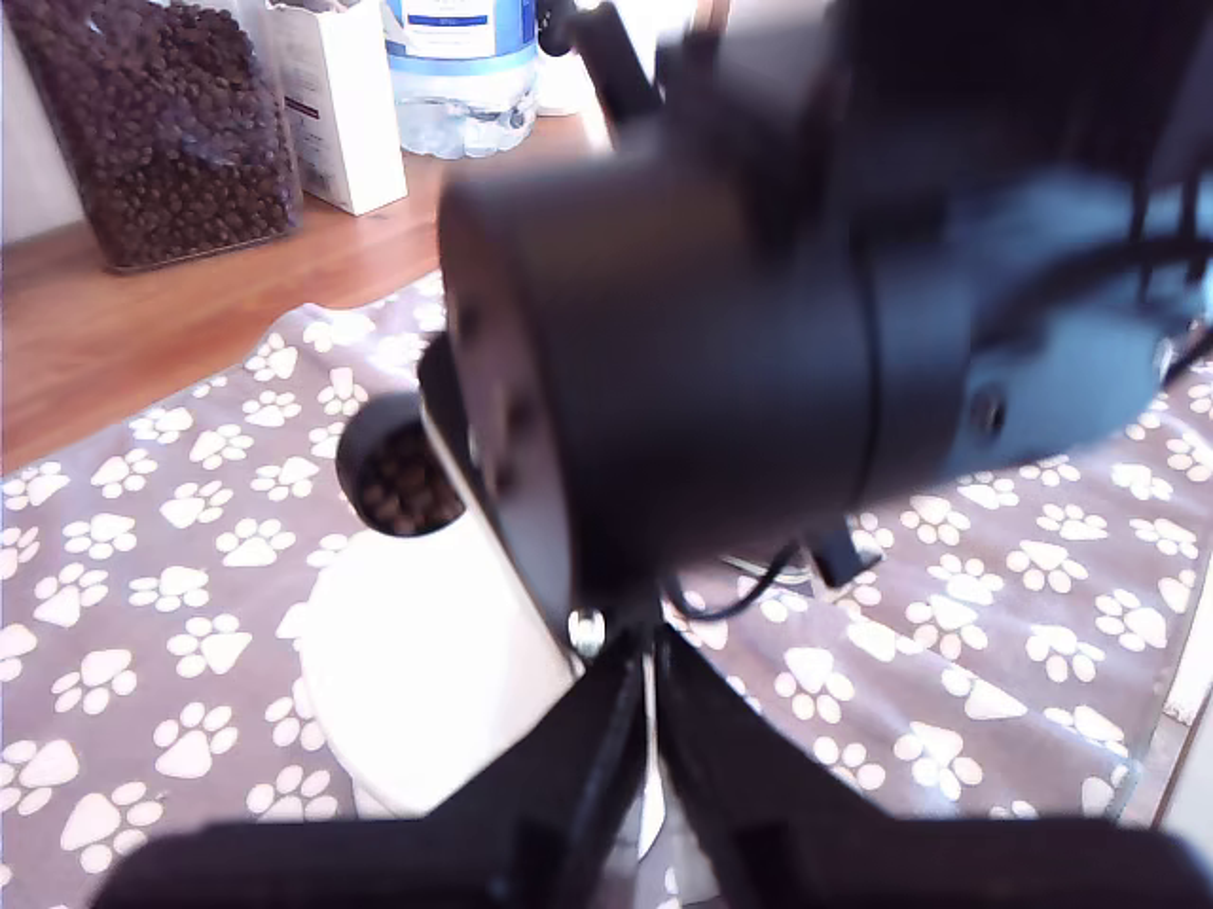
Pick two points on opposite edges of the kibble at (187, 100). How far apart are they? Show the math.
True span ≈ 13.9 cm
Opposite edges: (64, 149), (265, 70)
Span in the image = √((265 − 64)² + (149 − 70)²) = 216 px
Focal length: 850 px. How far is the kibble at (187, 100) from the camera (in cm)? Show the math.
Distance = focal length × true span ÷ span in the image = 850 × 13.9 ÷ 216 = 54.7 cm
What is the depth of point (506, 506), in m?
0.138
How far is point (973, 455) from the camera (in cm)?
12.2
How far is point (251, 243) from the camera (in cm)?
63.2
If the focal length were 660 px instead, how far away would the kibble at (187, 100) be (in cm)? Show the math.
Distance = focal length × true span ÷ span in the image = 660 × 13.9 ÷ 216 = 42.5 cm
